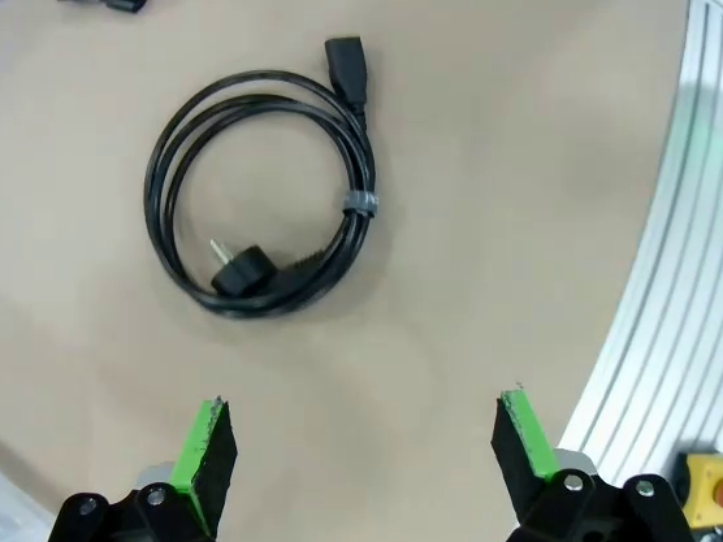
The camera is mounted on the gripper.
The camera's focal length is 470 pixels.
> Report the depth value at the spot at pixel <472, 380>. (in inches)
It's about 11.3 in away.
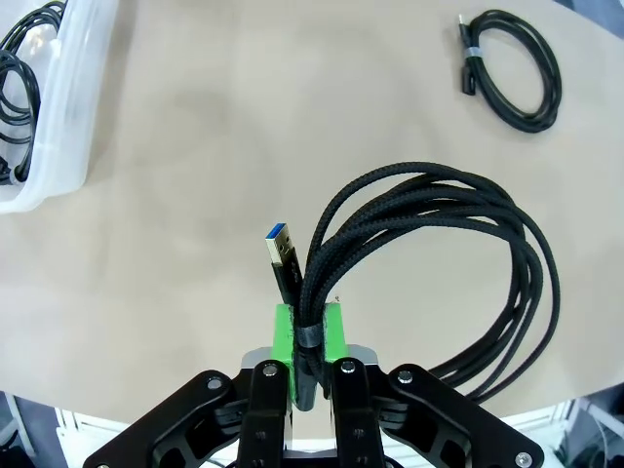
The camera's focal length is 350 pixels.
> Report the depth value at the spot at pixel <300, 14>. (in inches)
It's about 12.7 in away.
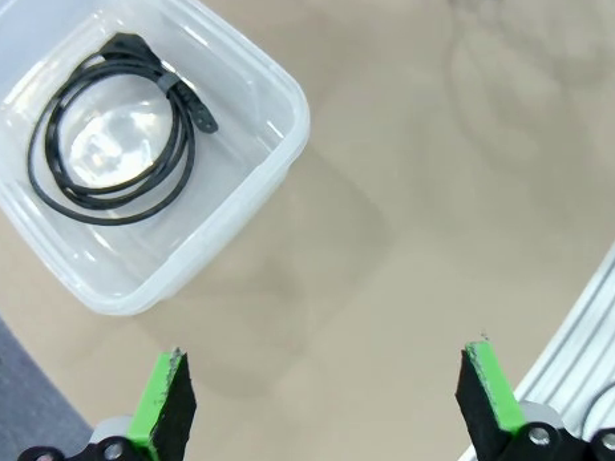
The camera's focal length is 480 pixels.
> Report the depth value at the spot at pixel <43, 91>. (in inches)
It's about 17.5 in away.
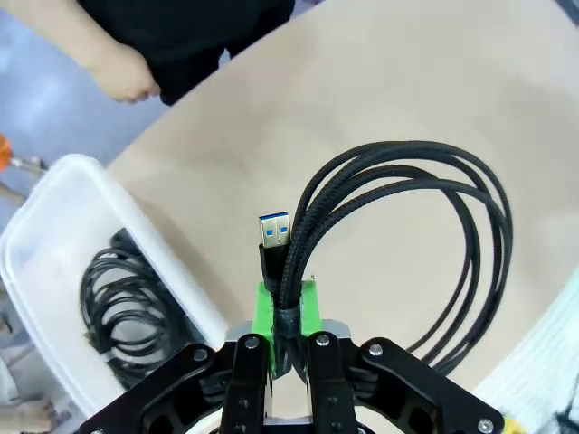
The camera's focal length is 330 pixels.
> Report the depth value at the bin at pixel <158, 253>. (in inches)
It's about 12.2 in away.
